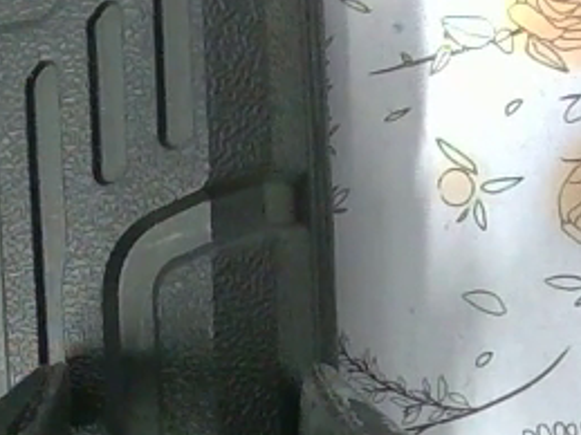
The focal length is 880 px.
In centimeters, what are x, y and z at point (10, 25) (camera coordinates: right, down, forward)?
(-4.9, -3.3, 15.0)

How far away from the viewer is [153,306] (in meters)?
0.137

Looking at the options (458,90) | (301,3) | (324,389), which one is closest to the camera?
(324,389)

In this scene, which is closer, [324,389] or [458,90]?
[324,389]

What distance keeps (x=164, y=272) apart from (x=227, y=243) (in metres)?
0.011

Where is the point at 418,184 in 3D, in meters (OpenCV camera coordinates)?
(0.026, -0.006, 0.185)

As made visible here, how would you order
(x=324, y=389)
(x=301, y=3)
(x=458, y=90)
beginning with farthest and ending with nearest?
(x=458, y=90)
(x=301, y=3)
(x=324, y=389)

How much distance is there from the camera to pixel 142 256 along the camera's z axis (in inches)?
5.48

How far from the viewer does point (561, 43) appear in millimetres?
168

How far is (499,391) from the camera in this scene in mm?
174

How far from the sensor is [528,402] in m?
0.171

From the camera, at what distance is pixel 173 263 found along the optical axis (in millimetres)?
137

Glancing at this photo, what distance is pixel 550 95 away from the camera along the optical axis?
16.9 centimetres

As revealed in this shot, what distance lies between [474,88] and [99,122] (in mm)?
76

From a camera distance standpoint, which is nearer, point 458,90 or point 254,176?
point 254,176

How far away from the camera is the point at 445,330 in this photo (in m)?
0.181

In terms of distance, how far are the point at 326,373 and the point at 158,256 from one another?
0.032 meters

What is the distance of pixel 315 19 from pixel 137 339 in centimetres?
6.9

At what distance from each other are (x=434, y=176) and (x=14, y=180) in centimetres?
8.4

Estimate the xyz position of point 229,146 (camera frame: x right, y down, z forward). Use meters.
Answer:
(-0.010, -0.011, 0.138)

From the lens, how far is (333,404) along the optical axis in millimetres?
122

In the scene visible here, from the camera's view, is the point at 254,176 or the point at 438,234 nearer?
the point at 254,176
